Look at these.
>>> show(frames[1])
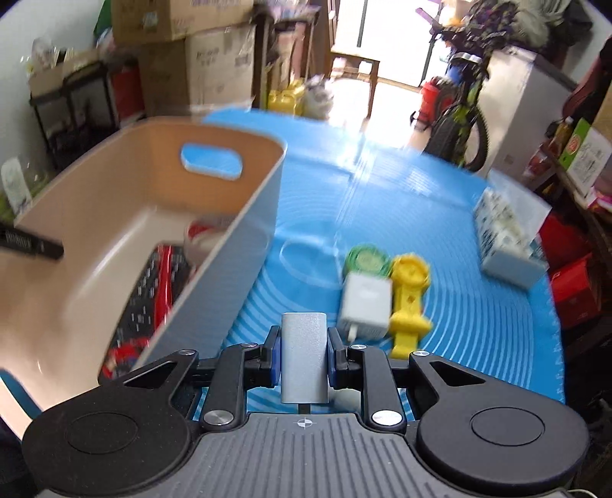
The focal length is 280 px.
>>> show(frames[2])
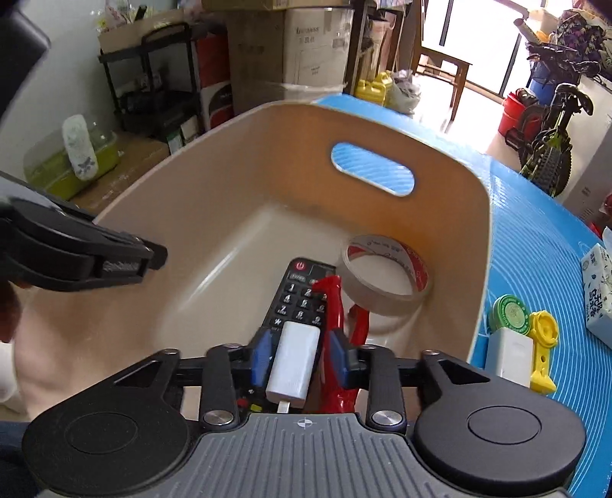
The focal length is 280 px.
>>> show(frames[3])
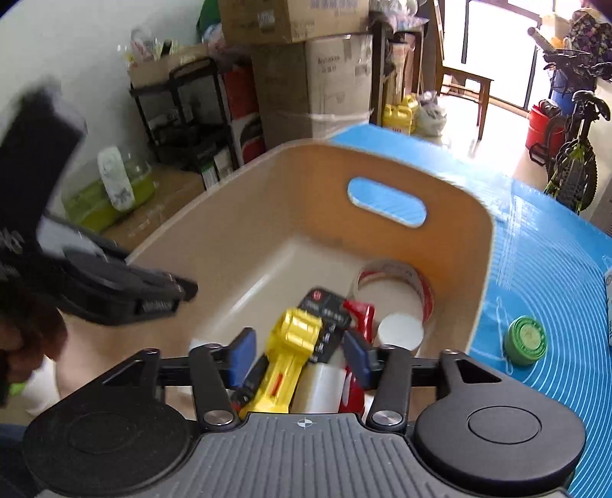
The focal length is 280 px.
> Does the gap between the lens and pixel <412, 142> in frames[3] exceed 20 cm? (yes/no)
yes
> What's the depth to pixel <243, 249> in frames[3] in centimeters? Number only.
27
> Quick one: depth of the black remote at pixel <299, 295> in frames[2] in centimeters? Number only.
23
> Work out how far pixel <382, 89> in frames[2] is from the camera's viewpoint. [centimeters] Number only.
114
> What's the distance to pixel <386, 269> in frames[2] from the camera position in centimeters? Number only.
27
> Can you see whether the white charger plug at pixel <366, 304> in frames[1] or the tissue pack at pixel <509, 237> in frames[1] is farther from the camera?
tissue pack
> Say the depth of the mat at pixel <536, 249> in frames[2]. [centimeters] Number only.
30
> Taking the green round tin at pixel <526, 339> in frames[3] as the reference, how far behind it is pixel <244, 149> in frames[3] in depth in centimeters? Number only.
82
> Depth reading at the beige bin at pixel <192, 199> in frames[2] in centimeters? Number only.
20
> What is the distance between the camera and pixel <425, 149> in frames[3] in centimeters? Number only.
47
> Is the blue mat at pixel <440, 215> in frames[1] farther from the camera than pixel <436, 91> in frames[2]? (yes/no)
no
